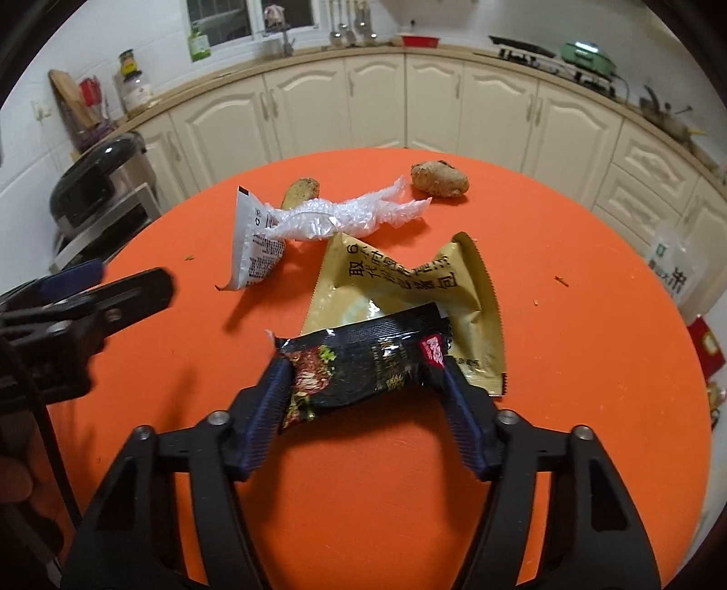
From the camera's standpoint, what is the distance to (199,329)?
0.479 feet

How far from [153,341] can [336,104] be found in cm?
142.8

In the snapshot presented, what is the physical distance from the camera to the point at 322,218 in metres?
0.15

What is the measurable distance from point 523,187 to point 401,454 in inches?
9.42

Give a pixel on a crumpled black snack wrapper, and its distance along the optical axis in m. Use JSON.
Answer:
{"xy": [376, 354], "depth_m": 0.114}

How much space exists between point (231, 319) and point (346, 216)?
90 millimetres

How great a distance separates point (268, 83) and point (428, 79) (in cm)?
84.6

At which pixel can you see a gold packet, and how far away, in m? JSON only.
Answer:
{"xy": [409, 282], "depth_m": 0.128}

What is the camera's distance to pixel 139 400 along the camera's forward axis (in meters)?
0.12

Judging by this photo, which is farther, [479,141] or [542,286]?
[479,141]

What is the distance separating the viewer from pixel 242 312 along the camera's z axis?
15.1cm

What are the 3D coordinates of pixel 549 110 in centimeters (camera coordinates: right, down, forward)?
(80.3, -77.9, 79.8)

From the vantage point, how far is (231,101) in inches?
34.62

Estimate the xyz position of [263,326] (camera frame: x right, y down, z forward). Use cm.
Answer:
(-5.2, 1.8, 14.4)

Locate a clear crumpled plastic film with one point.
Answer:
(345, 213)

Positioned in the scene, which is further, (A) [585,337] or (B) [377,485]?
(A) [585,337]

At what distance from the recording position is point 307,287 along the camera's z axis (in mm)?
159

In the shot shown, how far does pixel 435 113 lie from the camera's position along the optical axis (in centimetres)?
128.9

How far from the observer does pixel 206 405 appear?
11.7 cm

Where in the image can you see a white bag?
(677, 268)

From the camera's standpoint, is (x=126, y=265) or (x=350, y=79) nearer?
(x=126, y=265)

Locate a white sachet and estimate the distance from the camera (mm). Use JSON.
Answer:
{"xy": [252, 245], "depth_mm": 148}
